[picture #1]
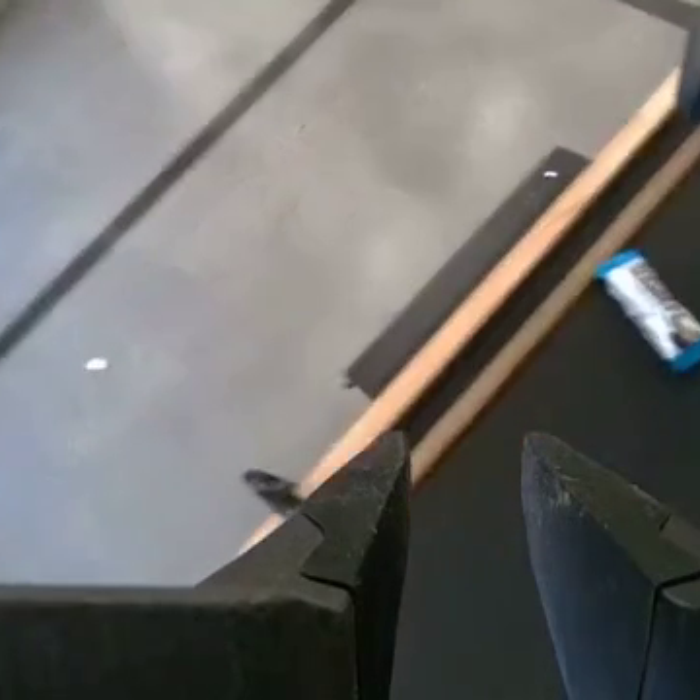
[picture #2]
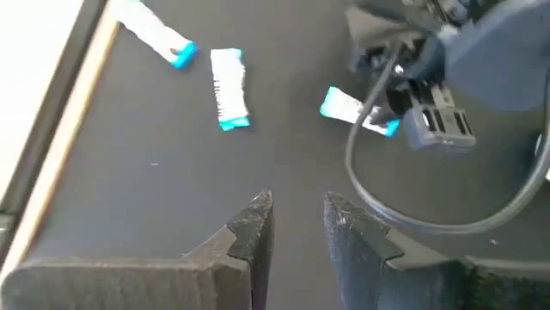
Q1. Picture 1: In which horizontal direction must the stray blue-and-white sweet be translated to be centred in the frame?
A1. left

